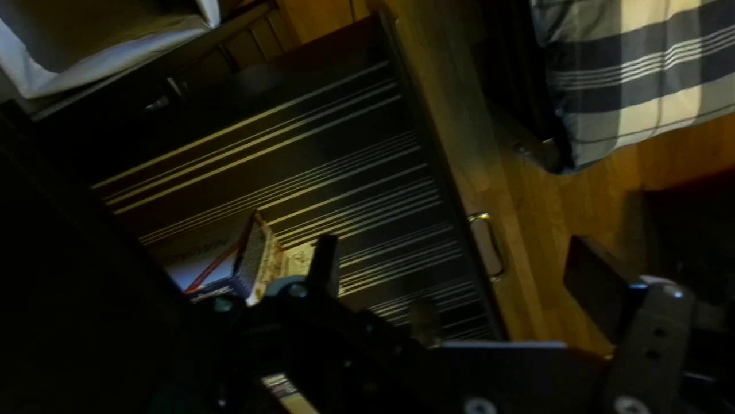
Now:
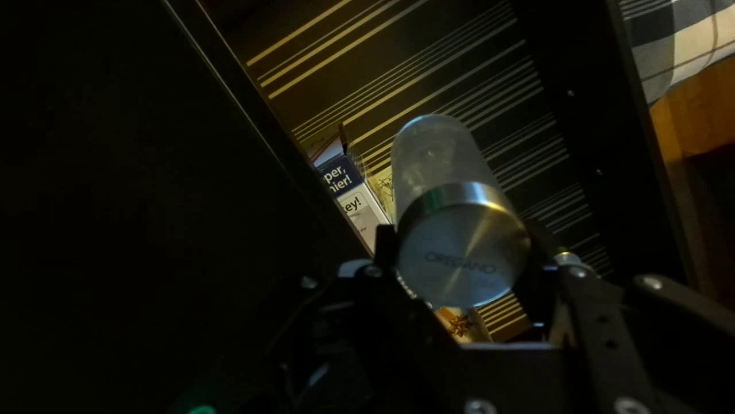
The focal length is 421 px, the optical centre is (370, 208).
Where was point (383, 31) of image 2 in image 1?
[298, 142]
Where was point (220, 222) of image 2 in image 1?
[107, 345]
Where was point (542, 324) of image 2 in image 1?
on the gripper
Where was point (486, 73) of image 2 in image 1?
[389, 184]
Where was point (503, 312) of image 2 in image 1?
hidden
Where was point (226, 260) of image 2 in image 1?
[113, 368]
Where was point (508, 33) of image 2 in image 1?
[411, 156]
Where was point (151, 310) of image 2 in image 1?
[52, 394]
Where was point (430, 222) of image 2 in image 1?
out of view
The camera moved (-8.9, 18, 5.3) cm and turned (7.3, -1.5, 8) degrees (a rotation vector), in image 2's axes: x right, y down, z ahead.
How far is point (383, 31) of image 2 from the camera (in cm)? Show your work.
Match in image 1: (298, 142)
Lens distortion: small
Corrected for the turn = (298, 142) rotated by (-7.3, 1.5, -8) degrees = (305, 206)
Parallax in y = 206 - 31 = 175 px
Pixels from centre = 206 - 208 = -2 px
Depth = (focal length * move down - pixels from centre * move ahead) / parallax = (421 * 18 - (-2) * 5.3) / 175 = (7578 - (-10.6)) / 175 = 7588.6 / 175 = 43.4 cm
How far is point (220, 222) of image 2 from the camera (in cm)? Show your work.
Match in image 1: (107, 345)
Lens distortion: small
Corrected for the turn = (107, 345) rotated by (-7.3, 1.5, -8) degrees = (134, 441)
Parallax in y = 441 - 222 = 219 px
Pixels from centre = 441 - 208 = 233 px
Depth = (focal length * move down - pixels from centre * move ahead) / parallax = (421 * 18 - 233 * 5.3) / 219 = (7578 - 1234.9) / 219 = 6343.1 / 219 = 29.0 cm
